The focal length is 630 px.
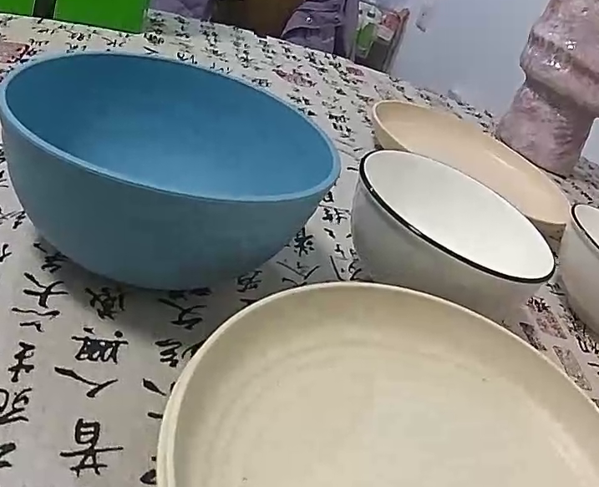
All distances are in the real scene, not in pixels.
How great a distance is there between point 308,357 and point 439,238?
16.5 centimetres

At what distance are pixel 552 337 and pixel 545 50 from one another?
444 millimetres

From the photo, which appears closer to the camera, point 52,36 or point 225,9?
point 52,36

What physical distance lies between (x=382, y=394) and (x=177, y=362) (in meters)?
0.08

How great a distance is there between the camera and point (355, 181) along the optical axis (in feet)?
1.51

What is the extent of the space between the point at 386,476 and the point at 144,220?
12.4 cm

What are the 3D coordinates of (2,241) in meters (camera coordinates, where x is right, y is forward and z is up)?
(-0.136, 0.267, 0.004)

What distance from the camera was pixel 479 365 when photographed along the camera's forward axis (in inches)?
10.36

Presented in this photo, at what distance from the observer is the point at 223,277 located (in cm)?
24.7

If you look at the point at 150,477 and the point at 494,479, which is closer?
the point at 150,477

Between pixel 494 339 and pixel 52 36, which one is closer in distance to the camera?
pixel 494 339

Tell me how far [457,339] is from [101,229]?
15.4cm

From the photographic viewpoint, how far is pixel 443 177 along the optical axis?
0.37 meters

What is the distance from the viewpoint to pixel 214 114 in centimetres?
33.0

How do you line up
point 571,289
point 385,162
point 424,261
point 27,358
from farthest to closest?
point 571,289
point 385,162
point 424,261
point 27,358

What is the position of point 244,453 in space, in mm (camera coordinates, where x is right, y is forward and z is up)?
(-17, 192, -67)

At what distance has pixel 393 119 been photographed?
578 millimetres

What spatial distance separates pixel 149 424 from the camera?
0.695 ft

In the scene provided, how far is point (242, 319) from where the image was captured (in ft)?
0.71

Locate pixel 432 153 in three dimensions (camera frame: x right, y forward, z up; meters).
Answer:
(0.128, 0.589, 0.088)

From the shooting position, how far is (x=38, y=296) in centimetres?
24.5

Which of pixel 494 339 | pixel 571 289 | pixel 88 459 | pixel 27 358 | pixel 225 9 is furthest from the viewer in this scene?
pixel 225 9

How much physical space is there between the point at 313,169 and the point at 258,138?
0.152 ft
